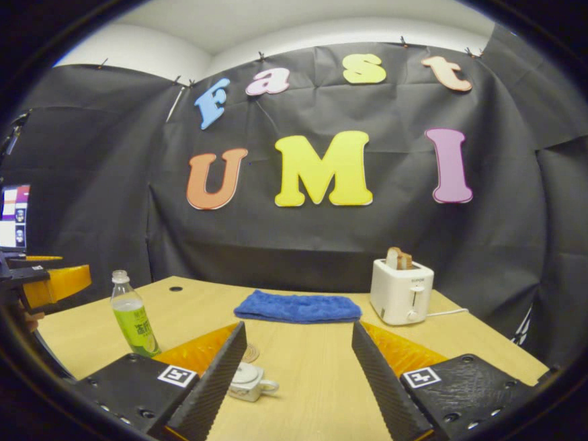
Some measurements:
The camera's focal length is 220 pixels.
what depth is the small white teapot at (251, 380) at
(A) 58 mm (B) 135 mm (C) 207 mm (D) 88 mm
(C)
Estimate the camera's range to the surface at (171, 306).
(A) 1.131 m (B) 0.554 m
(B)
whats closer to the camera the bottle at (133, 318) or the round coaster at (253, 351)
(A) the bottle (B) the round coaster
(A)
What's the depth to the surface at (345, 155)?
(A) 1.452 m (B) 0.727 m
(B)
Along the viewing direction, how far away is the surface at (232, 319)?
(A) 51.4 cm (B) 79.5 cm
(A)
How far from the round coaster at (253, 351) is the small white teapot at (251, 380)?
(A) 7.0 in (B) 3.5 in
(A)
